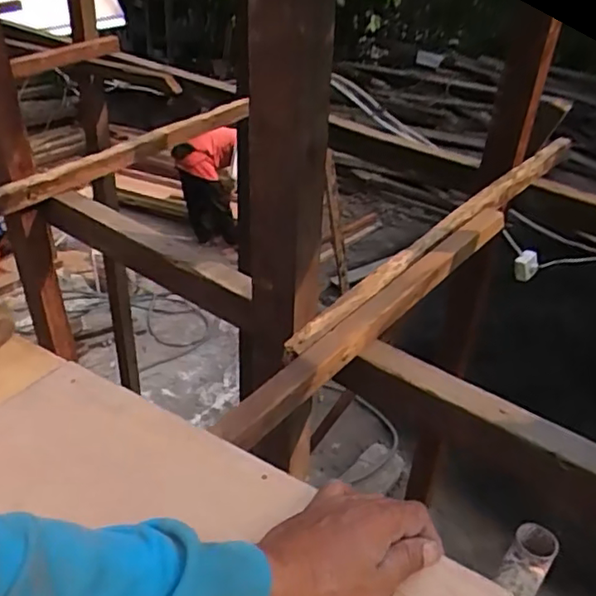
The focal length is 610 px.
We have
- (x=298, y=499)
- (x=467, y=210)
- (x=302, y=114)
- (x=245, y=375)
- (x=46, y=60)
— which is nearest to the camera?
(x=298, y=499)

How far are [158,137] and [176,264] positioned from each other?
0.472 metres

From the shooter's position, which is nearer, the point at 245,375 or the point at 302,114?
the point at 302,114

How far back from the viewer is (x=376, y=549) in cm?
38.6

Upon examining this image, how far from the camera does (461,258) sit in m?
1.019

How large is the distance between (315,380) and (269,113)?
32.7 cm

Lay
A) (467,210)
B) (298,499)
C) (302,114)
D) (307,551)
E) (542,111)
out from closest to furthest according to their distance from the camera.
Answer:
1. (307,551)
2. (298,499)
3. (302,114)
4. (467,210)
5. (542,111)

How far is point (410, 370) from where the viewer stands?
32.46 inches

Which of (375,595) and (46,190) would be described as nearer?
(375,595)

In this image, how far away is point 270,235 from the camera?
78.0cm

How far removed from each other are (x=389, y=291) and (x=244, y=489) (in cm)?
47.7

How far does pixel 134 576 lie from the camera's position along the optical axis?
305 millimetres

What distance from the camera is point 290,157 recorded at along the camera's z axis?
2.309 feet

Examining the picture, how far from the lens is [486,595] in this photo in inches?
15.77

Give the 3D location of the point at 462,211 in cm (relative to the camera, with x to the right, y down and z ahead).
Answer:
(29.2, -15.3, 108.7)

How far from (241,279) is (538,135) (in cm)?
76.0

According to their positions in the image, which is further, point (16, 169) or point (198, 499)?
point (16, 169)

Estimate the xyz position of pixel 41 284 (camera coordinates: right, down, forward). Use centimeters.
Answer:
(-51.0, -2.6, 121.5)

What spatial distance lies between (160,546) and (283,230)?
48.9 cm

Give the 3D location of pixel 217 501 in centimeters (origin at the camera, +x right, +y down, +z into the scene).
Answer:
(-6.5, 16.6, 49.6)

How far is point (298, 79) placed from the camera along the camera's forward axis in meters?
0.690

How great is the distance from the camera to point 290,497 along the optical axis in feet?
1.579

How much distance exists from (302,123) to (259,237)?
0.556ft
